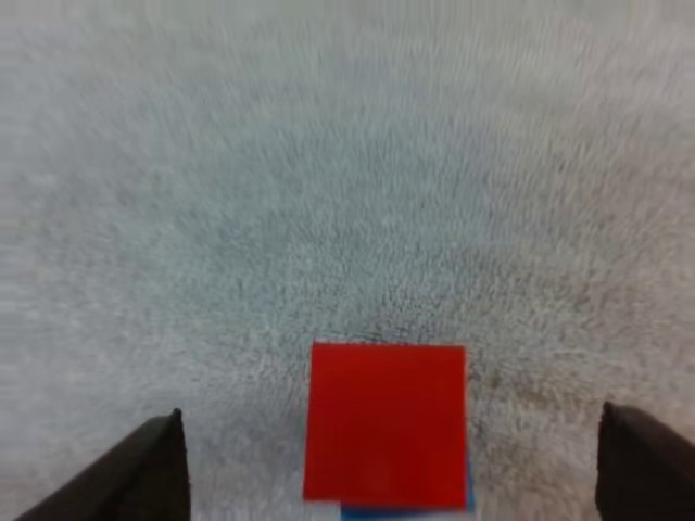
Point to the red cube. (Use 'NOT_FOUND' if it's out of view.)
Answer: (x=387, y=422)
At what distance from the camera does the surface at (x=172, y=327) appear? I need it in inches. Reply in plain English.
Answer: The surface at (x=172, y=327) sits about 9.7 in away.
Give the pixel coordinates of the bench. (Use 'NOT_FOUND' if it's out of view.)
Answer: NOT_FOUND
Report the depth value at the surface at (x=571, y=187). I need it in inches. Reply in plain English.
Answer: It's roughly 9.9 in from the lens.
